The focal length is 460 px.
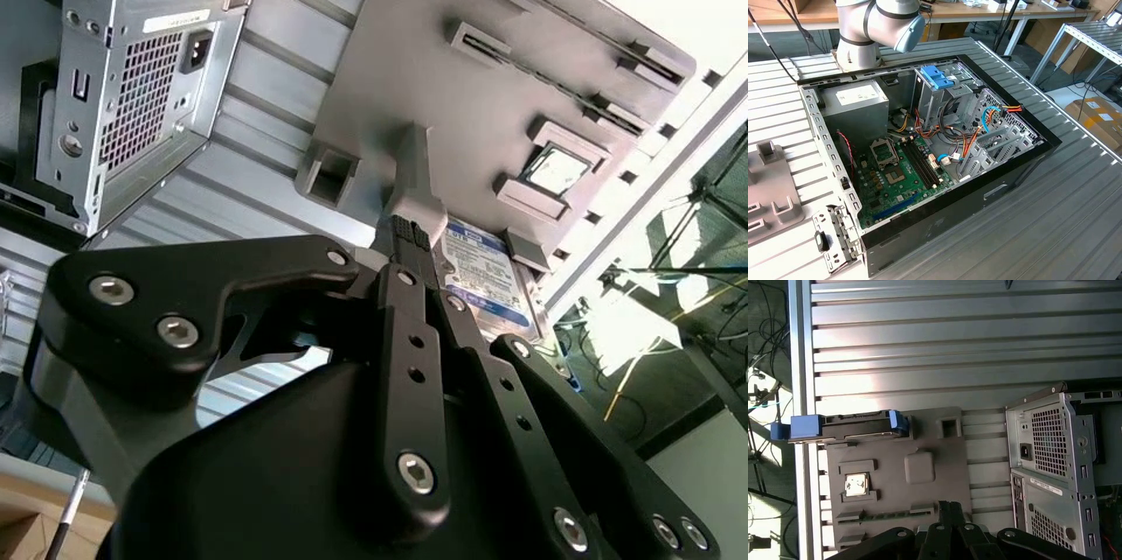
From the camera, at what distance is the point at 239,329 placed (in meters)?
0.10

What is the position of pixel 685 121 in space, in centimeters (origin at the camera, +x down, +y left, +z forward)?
(-11.3, -22.6, 33.1)

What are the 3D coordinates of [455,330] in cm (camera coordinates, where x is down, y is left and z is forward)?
(1.3, -2.1, 11.5)

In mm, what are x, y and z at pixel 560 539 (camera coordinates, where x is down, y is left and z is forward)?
(37, -26, 64)

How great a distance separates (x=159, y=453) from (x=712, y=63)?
15.55 inches

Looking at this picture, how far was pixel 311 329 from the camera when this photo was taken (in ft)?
0.38

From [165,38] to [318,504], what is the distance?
0.26 meters

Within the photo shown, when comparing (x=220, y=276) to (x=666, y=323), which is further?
(x=666, y=323)

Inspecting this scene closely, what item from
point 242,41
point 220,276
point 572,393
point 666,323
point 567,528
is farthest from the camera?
point 666,323

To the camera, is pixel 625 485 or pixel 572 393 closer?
pixel 625 485

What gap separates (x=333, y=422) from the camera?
2.96 inches

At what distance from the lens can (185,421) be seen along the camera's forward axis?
0.239ft

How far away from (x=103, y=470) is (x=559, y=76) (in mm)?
340

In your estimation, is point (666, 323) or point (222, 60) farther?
point (666, 323)

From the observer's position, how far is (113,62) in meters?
0.17

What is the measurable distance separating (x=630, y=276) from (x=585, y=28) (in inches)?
46.04

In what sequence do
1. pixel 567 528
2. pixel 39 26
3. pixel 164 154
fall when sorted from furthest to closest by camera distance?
pixel 164 154, pixel 39 26, pixel 567 528

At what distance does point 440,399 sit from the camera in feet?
0.27

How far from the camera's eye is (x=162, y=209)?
0.40 meters

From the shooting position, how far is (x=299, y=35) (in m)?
0.31

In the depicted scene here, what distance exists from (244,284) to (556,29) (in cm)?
30.1

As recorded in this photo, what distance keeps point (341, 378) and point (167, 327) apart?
32mm

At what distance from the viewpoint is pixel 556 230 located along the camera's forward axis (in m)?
0.38
